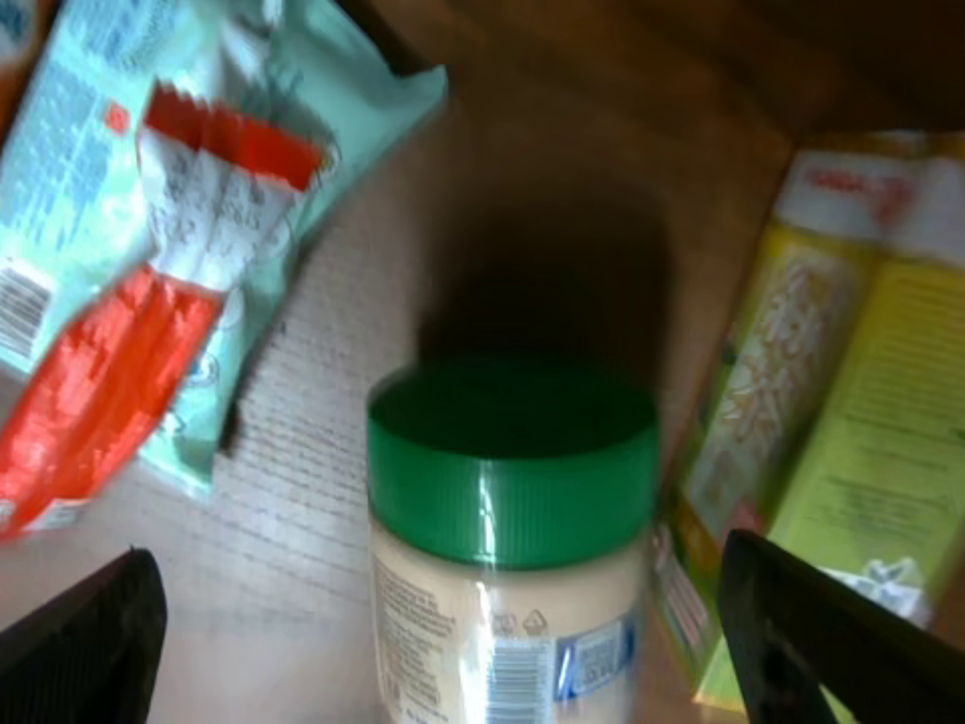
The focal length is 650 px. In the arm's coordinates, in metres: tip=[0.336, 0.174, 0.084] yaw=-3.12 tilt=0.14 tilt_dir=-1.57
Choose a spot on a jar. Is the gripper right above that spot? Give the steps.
Jar: pixel (513, 527)
Going straight down, the gripper lands at: (425, 491)
Offset right in the image ≈ 0.016 m
Offset up in the image ≈ -0.005 m
Image right, in the arm's axes = (cos(yaw), sin(yaw)) = (cos(-3.12), sin(-3.12)) = (-1.000, -0.022)
Image up, in the arm's axes = (-sin(yaw), cos(yaw)) = (0.022, -1.000)
Move = offset right * image right + offset up * image up = 0.016 * (-1.000, -0.022) + (-0.005) * (0.022, -1.000) = (-0.016, 0.005) m
Goal = tip + move = (0.336, 0.174) + (-0.016, 0.005) = (0.320, 0.179) m
Length of the move = sqrt((-0.016)^2 + 0.005^2) = 0.017 m
Lined up (within 0.02 m)? 0.017 < 0.02, so yes
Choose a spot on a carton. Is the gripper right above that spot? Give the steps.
Carton: pixel (875, 405)
Going straight down, the gripper lands at: (425, 491)
Offset right in the image ≈ 0.088 m
Offset up in the image ≈ 0.015 m
Image right, in the arm's axes = (cos(yaw), sin(yaw)) = (cos(-3.12), sin(-3.12)) = (-1.000, -0.022)
Image up, in the arm's axes = (-sin(yaw), cos(yaw)) = (0.022, -1.000)
Move = offset right * image right + offset up * image up = 0.088 * (-1.000, -0.022) + 0.015 * (0.022, -1.000) = (-0.088, -0.017) m
Goal = tip + move = (0.336, 0.174) + (-0.088, -0.017) = (0.248, 0.157) m
Length of the move = sqrt((-0.088)^2 + (-0.017)^2) = 0.090 m
Lined up (within 0.02 m)? 0.090 >= 0.02, so no
